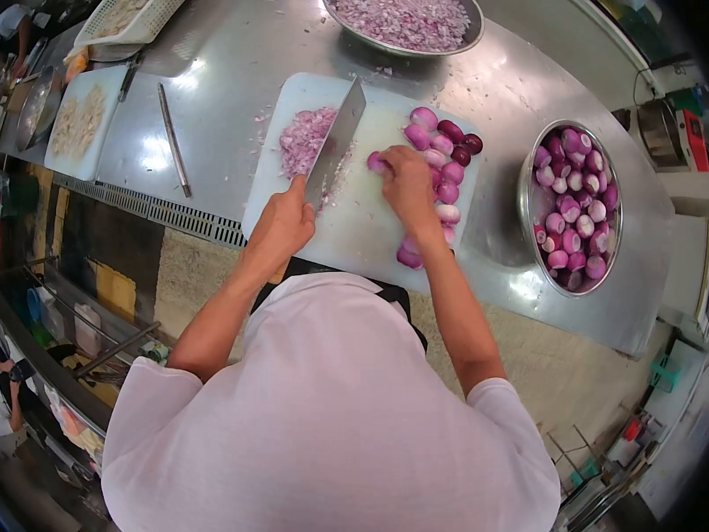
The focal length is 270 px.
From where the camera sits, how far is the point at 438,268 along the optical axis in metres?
0.368

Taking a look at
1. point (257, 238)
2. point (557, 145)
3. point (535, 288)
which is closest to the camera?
point (257, 238)

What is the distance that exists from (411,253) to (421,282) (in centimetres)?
6.0

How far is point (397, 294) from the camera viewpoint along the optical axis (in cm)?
47.2

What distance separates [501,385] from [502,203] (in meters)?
0.371

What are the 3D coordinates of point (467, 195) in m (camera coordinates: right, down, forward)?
(0.212, -0.130, 0.464)

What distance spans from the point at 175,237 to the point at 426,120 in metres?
1.523

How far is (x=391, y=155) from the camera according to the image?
38.2 cm

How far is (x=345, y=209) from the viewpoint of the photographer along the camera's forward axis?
1.511 ft

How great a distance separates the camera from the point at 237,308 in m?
0.311

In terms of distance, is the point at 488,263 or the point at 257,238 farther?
the point at 488,263

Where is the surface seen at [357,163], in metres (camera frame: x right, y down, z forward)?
(0.007, -0.177, 0.449)

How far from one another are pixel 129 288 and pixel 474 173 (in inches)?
79.97

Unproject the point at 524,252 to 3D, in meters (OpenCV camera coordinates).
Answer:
(0.380, -0.029, 0.521)

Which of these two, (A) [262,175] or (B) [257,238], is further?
(A) [262,175]

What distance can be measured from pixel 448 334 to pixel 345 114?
0.362 meters

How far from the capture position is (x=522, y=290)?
0.538 m

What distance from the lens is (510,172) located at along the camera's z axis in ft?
1.602

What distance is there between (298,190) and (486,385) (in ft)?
1.124

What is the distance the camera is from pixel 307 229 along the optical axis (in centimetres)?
33.2

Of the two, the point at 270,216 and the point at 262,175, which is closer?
the point at 270,216

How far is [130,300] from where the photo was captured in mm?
1423

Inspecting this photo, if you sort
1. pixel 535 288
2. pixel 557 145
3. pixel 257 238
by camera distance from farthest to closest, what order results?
pixel 535 288, pixel 557 145, pixel 257 238
